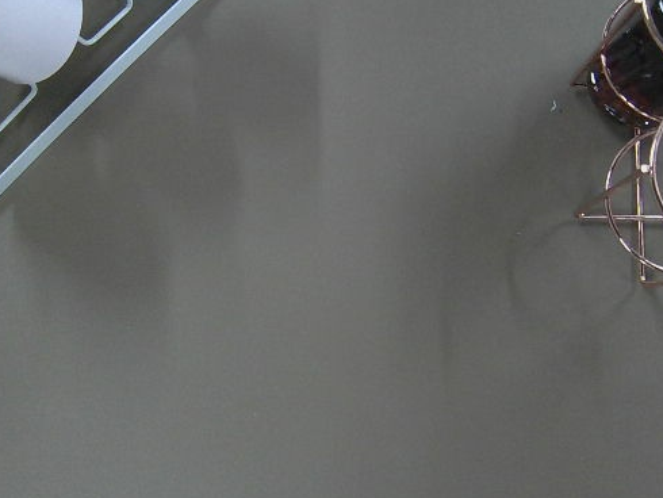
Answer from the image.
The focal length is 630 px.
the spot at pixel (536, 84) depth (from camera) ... 42.0 centimeters.
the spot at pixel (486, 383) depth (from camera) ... 39.3 centimeters.
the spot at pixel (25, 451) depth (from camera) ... 40.4 centimeters.
